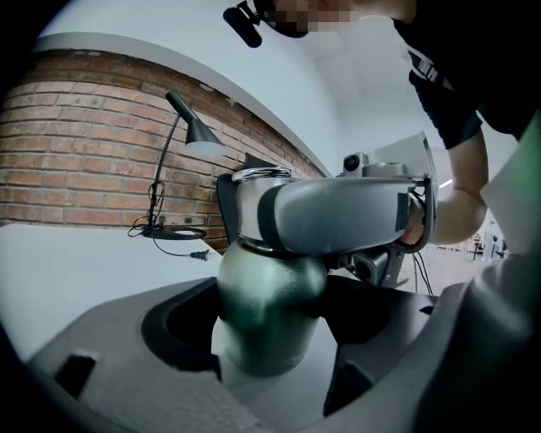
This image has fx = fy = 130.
Which is nearest the camera out of the rounded grey-green metal bottle @ 268,295 and the spot at 334,154?
Answer:
rounded grey-green metal bottle @ 268,295
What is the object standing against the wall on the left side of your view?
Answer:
A desk lamp
Work out how far the spot at 178,112 is from the camera's viewpoint. Answer in cm. Just the number.
Answer:
30.9
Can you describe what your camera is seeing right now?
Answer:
My gripper is around a shiny, rounded metallic container on a white surface, with a lamp in front of a brick wall on the left and a person in dark clothing at the upper right.
Range to the spot at 177,214 (cm)? Just the number.
Answer:
46.6
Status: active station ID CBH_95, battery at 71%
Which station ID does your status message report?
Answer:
CBH_95
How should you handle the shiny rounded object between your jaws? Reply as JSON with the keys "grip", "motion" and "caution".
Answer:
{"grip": "close both jaws evenly around the rounded body", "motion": "lift slowly and keep it upright", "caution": "the smooth surface may slip, and it may hold liquid"}
